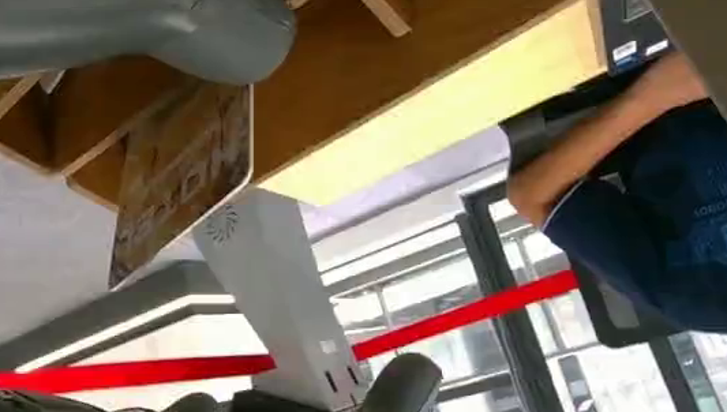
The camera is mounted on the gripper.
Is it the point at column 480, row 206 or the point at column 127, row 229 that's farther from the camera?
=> point at column 480, row 206
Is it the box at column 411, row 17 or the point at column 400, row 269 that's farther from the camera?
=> point at column 400, row 269
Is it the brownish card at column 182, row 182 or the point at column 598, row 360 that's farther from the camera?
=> point at column 598, row 360
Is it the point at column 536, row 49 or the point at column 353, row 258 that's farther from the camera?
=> point at column 353, row 258
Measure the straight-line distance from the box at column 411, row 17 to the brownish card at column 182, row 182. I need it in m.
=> 0.06
